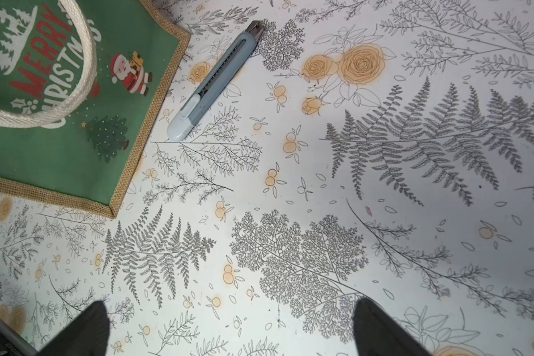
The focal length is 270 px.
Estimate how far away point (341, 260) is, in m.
0.22
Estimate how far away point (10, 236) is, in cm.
43.3
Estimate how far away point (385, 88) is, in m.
0.24
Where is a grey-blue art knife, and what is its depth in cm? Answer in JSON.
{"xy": [215, 80], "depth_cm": 31.8}
